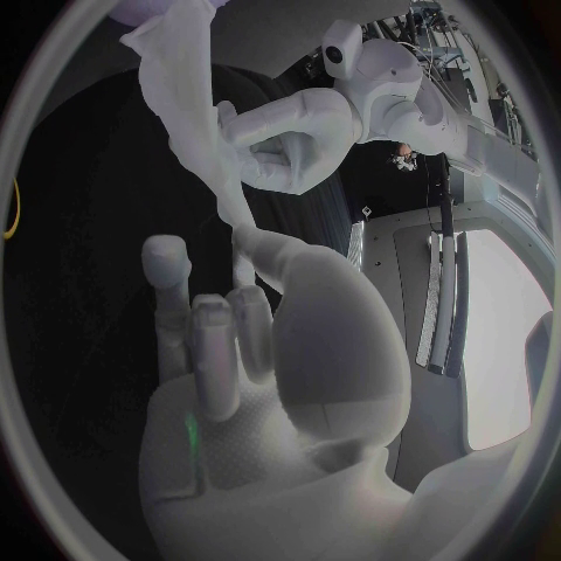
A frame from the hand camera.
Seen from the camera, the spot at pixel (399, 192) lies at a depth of 190 cm.
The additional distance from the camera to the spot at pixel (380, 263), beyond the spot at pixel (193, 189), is 124 cm.
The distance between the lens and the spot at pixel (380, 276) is 167 cm.
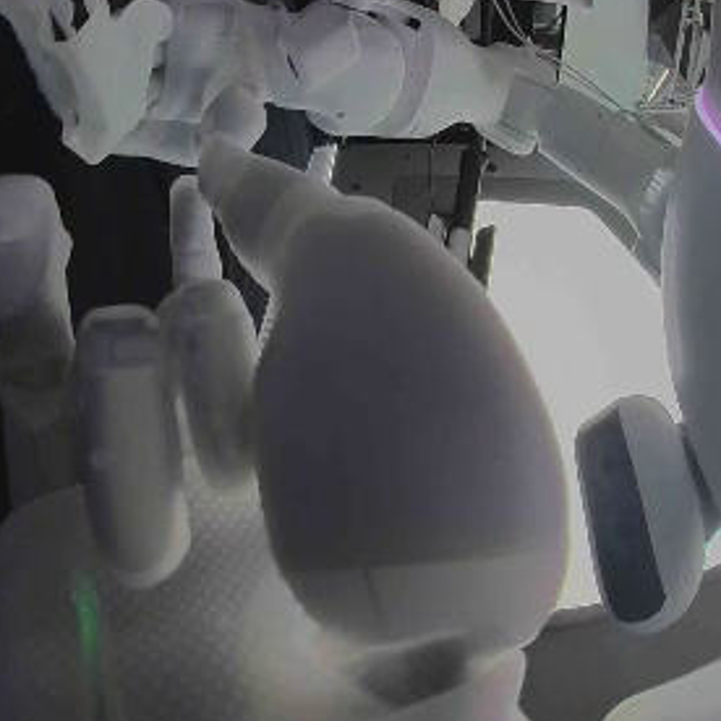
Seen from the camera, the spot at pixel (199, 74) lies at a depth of 20 cm.
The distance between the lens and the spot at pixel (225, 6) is 18 cm.
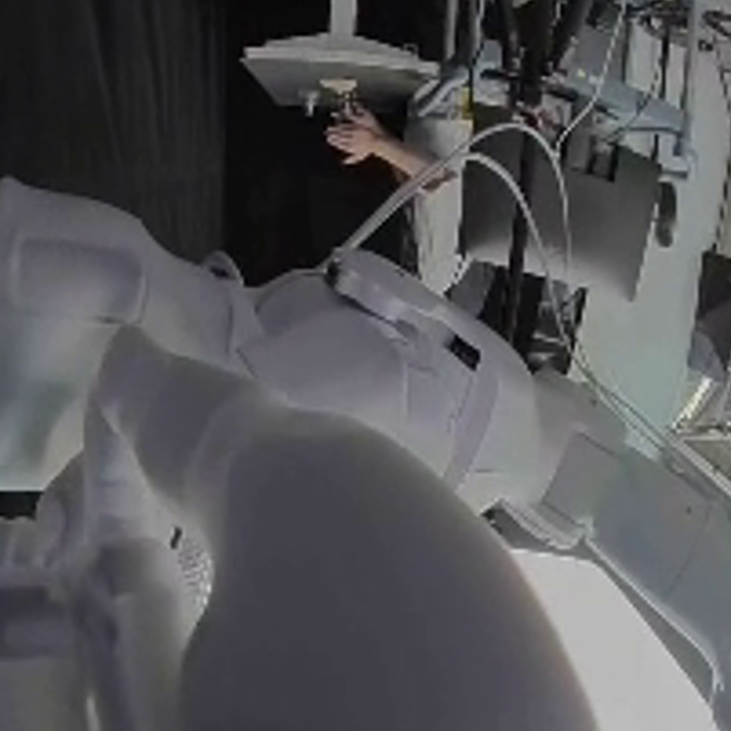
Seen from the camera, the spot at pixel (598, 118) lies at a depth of 145 cm.
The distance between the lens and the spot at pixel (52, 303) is 13 cm.
